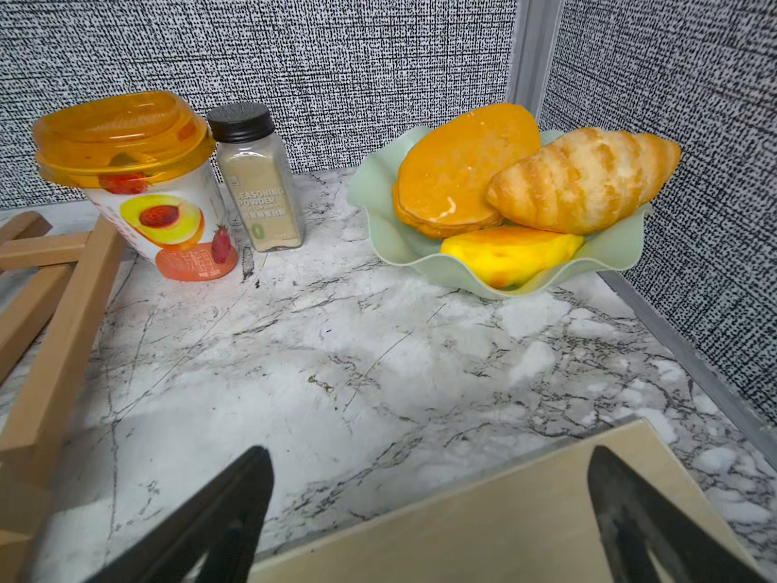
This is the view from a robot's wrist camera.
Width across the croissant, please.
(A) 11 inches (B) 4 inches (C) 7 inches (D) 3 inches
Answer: (D) 3 inches
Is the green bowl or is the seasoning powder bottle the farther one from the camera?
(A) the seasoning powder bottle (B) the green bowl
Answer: (A) the seasoning powder bottle
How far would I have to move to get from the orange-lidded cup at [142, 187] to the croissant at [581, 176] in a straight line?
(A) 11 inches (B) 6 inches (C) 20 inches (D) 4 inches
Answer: (A) 11 inches
